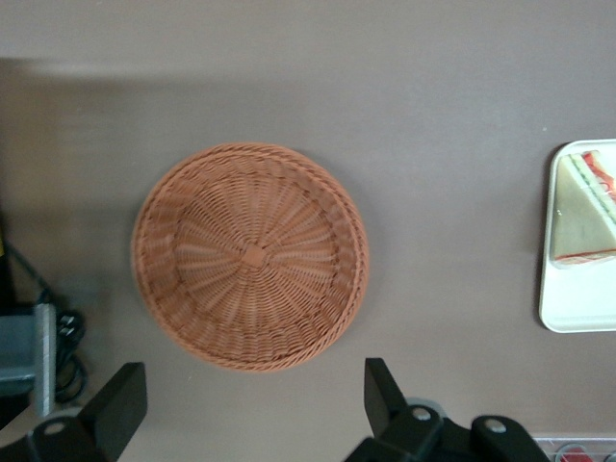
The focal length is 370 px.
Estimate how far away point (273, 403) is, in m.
0.56
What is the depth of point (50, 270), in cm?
52.2
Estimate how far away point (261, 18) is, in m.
0.46
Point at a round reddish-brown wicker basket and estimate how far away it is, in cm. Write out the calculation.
Pixel: (251, 244)
Endpoints: (168, 173), (334, 340)
Span in pixels = √((334 − 168)² + (340 − 173)²) = 235 px
Real span ≈ 29.2 cm
Distance from the camera = focal length × real span ÷ span in pixels = 370 × 29.2 ÷ 235 = 46.0 cm
